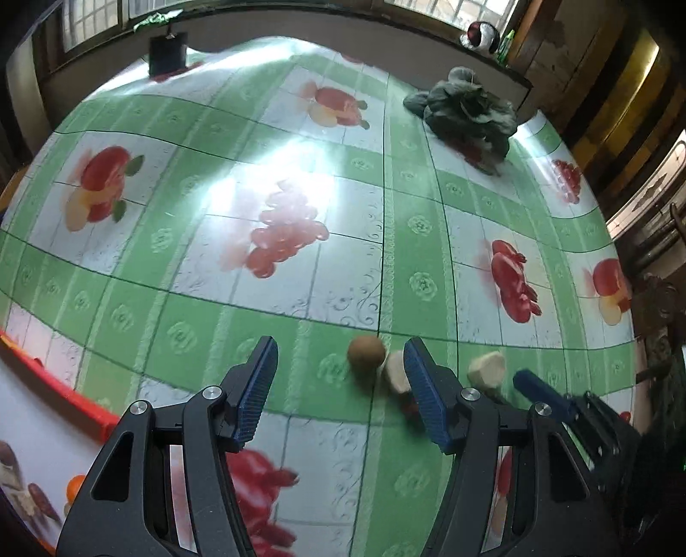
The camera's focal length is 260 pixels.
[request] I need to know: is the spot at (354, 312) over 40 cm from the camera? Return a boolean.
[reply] False
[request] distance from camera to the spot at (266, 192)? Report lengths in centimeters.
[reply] Somewhere near 20.3 cm.
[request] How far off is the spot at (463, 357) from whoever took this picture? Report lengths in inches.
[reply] I'd estimate 6.6 in.
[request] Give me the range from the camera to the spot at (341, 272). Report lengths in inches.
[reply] I'd estimate 7.1 in.
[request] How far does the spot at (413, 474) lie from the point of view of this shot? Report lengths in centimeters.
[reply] Somewhere near 12.5 cm.
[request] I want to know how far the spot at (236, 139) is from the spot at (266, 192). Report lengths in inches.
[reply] 3.2 in or so.
